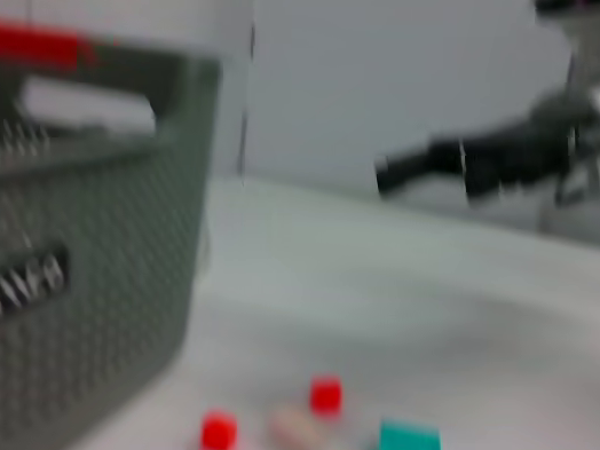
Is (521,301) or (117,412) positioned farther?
(521,301)

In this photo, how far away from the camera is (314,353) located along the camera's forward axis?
1.539 ft

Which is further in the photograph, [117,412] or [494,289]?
[494,289]

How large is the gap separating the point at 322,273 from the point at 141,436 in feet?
0.952

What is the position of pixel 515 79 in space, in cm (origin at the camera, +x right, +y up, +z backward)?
(25.7, 17.4, -84.0)

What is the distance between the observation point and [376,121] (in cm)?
90.1

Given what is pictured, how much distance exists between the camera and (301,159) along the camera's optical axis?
944mm

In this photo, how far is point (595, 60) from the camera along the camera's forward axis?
484 mm

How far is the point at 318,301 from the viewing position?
1.824 feet

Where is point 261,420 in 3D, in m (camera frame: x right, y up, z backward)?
(-0.021, -0.107, -0.383)

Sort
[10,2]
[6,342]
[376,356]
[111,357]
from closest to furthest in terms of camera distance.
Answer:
[6,342]
[111,357]
[376,356]
[10,2]

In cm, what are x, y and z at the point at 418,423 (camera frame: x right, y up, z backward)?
(6.7, -11.3, -40.1)

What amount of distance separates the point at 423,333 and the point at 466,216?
1.309 ft

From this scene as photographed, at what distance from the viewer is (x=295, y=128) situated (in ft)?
3.073

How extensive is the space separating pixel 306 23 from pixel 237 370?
58.7cm

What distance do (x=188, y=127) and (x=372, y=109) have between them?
568 millimetres

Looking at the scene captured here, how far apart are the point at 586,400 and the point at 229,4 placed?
0.626 m

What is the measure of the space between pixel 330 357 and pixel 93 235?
0.693 ft

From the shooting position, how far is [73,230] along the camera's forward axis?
29.5cm

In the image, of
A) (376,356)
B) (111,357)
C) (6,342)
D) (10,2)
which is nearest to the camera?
(6,342)

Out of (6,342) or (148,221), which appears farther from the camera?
(148,221)

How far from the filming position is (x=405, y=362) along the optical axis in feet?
1.548

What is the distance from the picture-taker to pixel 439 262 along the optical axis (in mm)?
689
